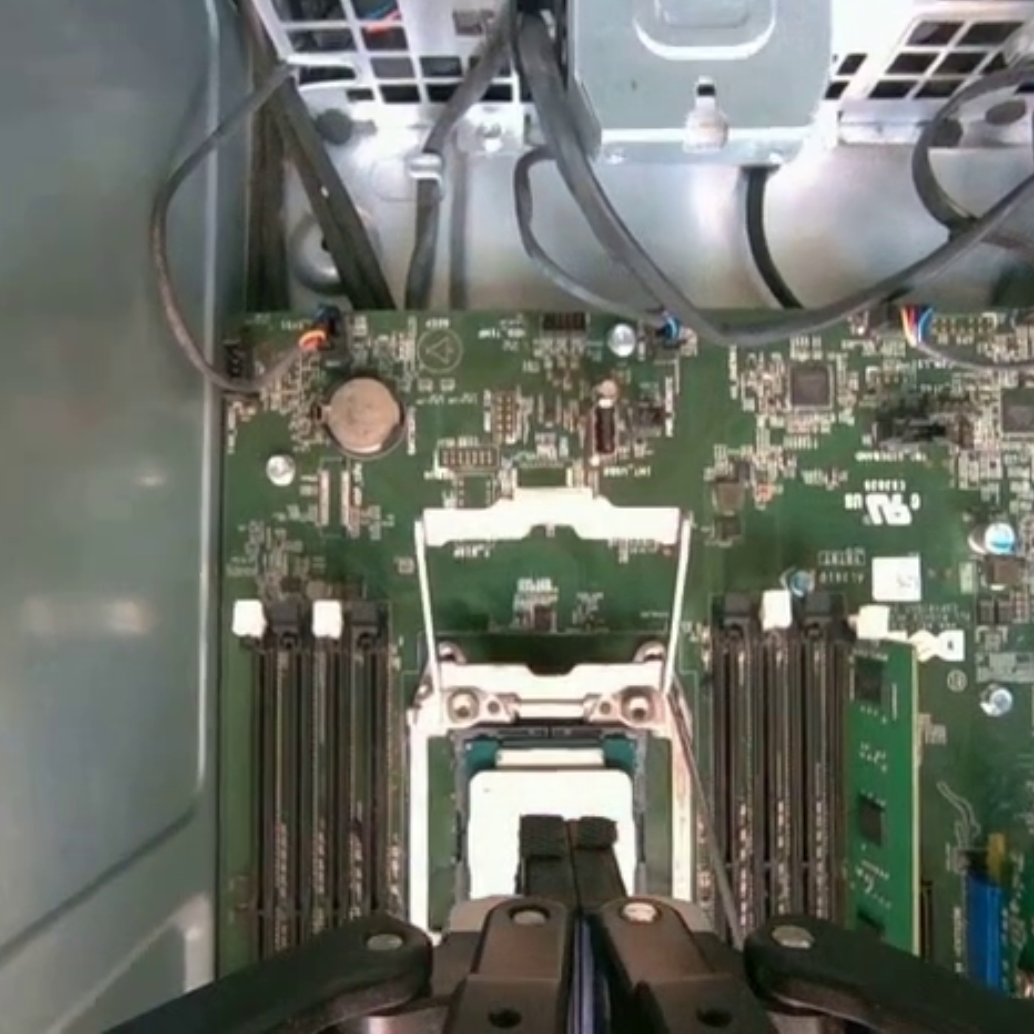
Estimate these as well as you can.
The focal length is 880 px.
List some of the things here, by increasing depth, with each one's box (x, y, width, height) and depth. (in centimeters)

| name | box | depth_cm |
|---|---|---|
| black cable | [513, 149, 155, 177] | 19.5 |
| green RAM module | [845, 646, 76, 308] | 21.4 |
| black cable | [404, 2, 106, 306] | 22.3 |
| metal CPU socket bracket | [408, 488, 284, 437] | 23.4 |
| black cable | [149, 64, 151, 331] | 23.5 |
| black cable | [746, 169, 57, 142] | 24.7 |

